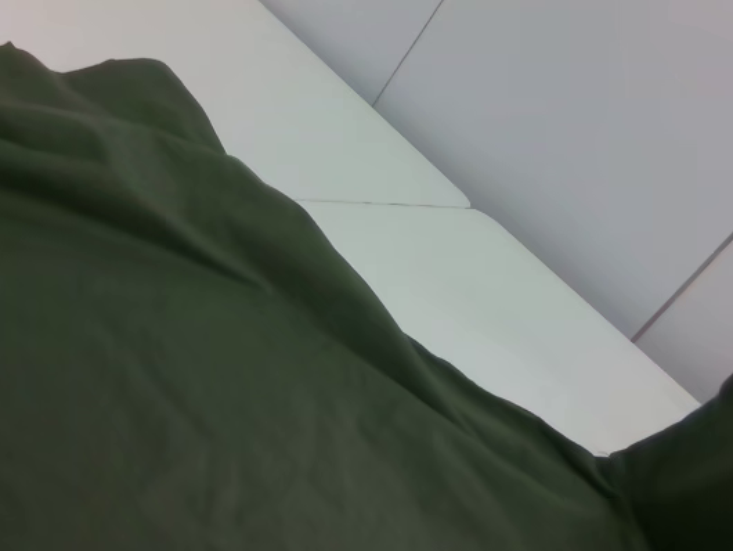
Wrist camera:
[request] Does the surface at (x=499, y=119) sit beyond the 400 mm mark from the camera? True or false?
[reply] true
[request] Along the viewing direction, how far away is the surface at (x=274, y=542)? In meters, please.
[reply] approx. 0.323 m
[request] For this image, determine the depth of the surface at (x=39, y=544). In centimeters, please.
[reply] approx. 26.4 cm
